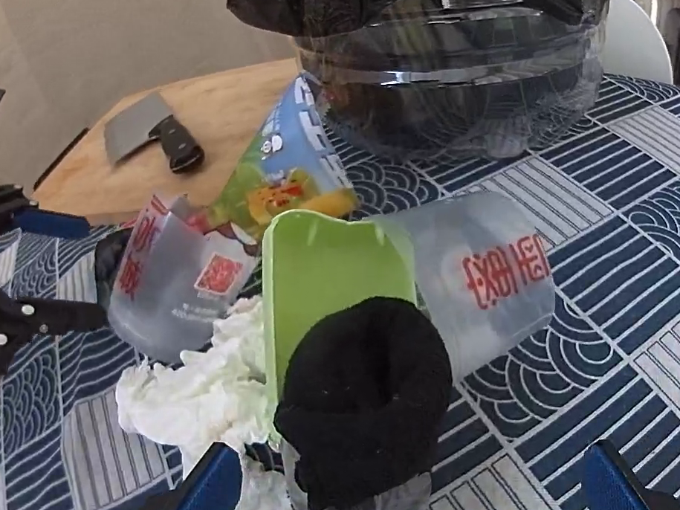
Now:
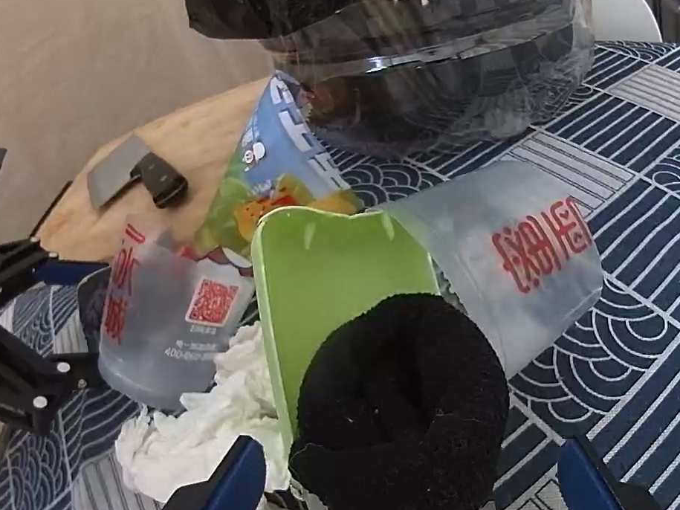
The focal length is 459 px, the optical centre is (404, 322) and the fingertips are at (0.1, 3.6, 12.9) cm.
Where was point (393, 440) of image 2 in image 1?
[358, 412]
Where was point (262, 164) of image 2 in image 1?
[278, 156]
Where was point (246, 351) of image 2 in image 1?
[242, 320]
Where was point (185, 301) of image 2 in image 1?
[195, 270]
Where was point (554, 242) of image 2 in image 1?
[516, 271]
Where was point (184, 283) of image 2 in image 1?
[196, 253]
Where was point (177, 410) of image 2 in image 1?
[175, 363]
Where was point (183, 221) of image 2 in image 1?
[196, 190]
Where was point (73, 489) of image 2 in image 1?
[64, 424]
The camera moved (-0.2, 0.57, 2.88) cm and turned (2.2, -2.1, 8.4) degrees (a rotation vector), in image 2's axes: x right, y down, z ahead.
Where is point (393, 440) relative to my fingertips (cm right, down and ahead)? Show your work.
In image 1: (358, 412)
Lens distortion: small
With the camera's turn undone = (358, 412) rotated by (-2.2, 2.1, -8.4) degrees = (390, 435)
Shift in y = 435 - 440 = -5 px, too small to triangulate
Depth by eye ≈ 9.9 cm
Right of the camera = (x - centre x) × depth / focal length = (393 - 404) × 9.9 / 459 = -0.2 cm
Down from the camera = (y - centre y) × depth / focal length = (440 - 322) × 9.9 / 459 = 2.5 cm
Offset = (right, down, depth) - fingertips = (-0.2, 2.5, 9.9) - (0.1, 3.6, 12.9) = (-0.3, -1.1, -3.0) cm
Between the fingers? maybe
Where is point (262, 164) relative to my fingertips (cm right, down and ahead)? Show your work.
In image 1: (278, 156)
Lens distortion: large, but it has little effect on this depth
With the camera's turn undone = (278, 156) rotated by (-2.2, 2.1, -8.4) degrees = (276, 196)
Shift in y = 196 - 164 = 32 px
Pixels from centre = 196 - 322 = -126 px
Depth = (focal length × move down - pixels from centre × move ahead) / shift = (459 × 0.57 - (-126) × 2.88) / 32 = (261.63 - (-362.88)) / 32 = 624.51 / 32 = 19.5 cm
Right of the camera ≈ -6.5 cm
Down from the camera ≈ -7.3 cm
Offset = (right, down, depth) - fingertips = (-6.5, -7.3, 19.5) - (0.1, 3.6, 12.9) = (-6.6, -10.9, 6.6) cm
Between the fingers? no
